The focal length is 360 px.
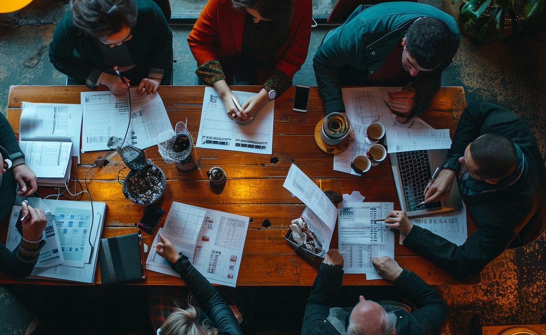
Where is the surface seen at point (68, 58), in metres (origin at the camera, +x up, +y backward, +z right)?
(0.60, -1.91, -1.11)

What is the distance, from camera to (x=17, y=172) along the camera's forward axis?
1647mm

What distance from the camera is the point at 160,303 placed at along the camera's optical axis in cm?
187

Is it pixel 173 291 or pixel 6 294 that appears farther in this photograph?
pixel 6 294

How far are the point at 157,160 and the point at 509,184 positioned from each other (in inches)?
65.5

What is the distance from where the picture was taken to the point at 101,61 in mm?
1888

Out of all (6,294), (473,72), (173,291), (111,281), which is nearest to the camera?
(111,281)

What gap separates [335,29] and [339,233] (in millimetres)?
1139

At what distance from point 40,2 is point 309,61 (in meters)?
2.24

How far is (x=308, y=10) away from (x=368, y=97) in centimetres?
55

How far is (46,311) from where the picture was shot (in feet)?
7.42

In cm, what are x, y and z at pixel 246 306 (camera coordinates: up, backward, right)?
(-81, -209, -16)

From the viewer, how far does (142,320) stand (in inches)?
91.7

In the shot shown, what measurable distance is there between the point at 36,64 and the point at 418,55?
8.99 feet

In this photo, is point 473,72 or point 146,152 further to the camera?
point 473,72

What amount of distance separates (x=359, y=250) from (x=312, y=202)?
321mm

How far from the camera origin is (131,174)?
67.1 inches

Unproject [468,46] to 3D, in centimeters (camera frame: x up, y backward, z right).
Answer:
(97, -305, 157)

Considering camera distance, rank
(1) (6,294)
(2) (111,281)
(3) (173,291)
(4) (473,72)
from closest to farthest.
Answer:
(2) (111,281)
(3) (173,291)
(1) (6,294)
(4) (473,72)

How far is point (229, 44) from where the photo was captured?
6.89 feet

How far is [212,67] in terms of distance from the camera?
198cm

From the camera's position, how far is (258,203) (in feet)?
5.88
